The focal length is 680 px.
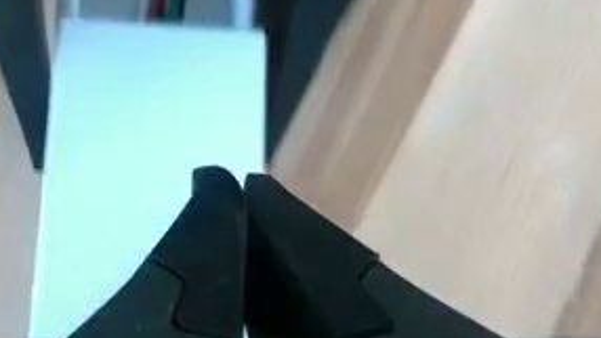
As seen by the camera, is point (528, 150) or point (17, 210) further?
point (528, 150)

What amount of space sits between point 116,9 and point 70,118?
0.033m

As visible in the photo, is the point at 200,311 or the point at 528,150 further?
the point at 528,150

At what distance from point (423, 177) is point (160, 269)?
160 mm

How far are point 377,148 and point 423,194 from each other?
20 millimetres

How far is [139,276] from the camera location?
0.231 ft

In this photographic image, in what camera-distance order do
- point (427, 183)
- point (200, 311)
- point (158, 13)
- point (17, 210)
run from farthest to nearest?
point (427, 183) > point (17, 210) > point (158, 13) > point (200, 311)

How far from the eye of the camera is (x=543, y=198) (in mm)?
233

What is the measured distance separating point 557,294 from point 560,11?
0.092 m

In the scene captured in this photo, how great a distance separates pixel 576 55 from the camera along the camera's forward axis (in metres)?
0.243

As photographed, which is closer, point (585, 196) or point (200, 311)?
point (200, 311)

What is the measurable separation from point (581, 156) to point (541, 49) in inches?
1.44

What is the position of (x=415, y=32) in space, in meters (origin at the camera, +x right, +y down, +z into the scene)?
(0.036, -0.045, 0.229)

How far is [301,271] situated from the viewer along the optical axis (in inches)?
2.98

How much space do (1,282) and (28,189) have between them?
2.7cm

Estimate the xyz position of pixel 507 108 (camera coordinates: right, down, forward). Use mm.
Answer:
(65, -20, 234)

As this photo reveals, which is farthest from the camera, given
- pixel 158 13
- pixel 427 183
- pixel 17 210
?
pixel 427 183

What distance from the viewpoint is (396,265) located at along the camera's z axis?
0.218 m

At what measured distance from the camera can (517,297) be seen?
0.226 m

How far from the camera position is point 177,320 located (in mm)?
63

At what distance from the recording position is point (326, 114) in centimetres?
21.8

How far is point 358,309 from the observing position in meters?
0.068

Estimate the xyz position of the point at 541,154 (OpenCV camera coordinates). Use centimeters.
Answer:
(7.5, -0.6, 23.5)
